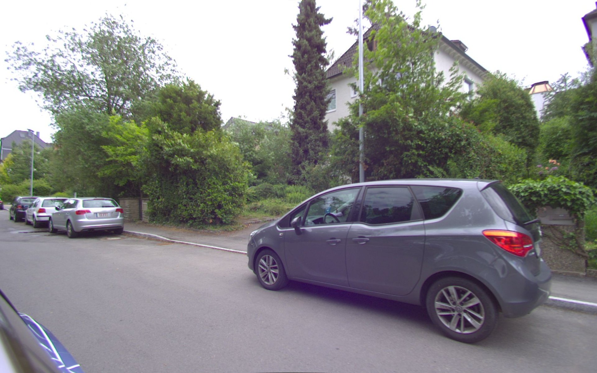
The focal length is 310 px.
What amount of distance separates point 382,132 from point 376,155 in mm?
800

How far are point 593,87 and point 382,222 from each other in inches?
380

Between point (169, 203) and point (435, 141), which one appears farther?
point (169, 203)

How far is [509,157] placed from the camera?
313 inches

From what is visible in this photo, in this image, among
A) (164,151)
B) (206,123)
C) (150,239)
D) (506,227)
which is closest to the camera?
(506,227)

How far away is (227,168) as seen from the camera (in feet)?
37.2

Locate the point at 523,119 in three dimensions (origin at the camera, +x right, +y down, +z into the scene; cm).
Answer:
(780, -217, 1056)

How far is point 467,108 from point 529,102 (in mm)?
5567

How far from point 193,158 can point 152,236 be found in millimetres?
3080

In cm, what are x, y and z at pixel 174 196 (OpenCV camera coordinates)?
(-484, 46, 1257)

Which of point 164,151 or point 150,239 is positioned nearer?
point 150,239

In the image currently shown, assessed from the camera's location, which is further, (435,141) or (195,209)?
(195,209)

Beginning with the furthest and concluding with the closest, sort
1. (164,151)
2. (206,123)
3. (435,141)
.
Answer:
1. (206,123)
2. (164,151)
3. (435,141)

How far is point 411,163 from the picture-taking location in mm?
8075

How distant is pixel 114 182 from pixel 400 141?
1491 cm

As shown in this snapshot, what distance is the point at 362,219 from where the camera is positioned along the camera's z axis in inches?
148

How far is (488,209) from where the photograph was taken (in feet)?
9.55

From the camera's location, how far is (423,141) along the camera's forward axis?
690 cm

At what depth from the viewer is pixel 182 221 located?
41.4 ft

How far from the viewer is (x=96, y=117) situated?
15380 millimetres

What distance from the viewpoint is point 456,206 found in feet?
10.1

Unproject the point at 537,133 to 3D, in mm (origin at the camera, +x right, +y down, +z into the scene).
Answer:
(8912, -1835, 11360)

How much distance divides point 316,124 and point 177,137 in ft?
29.4
